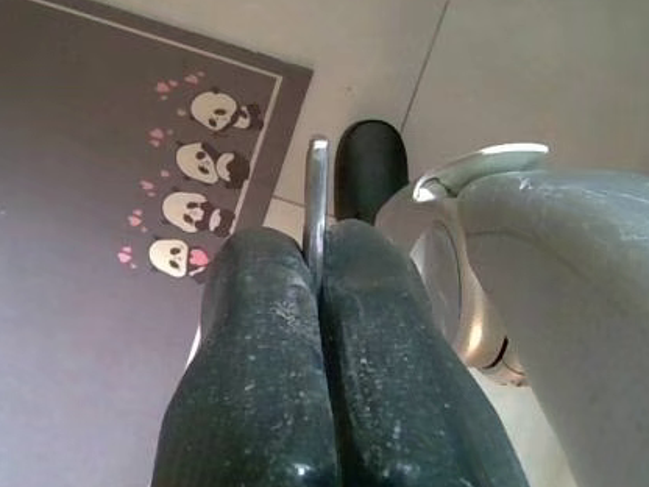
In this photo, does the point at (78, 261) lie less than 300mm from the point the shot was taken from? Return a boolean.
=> False
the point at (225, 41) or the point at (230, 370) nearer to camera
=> The point at (230, 370) is closer.
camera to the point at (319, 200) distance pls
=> About 90mm.
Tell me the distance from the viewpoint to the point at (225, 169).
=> Estimated at 626mm.
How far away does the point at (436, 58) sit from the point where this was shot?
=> The camera is 617mm from the point at (436, 58).
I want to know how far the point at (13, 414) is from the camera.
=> I'd say 666mm.
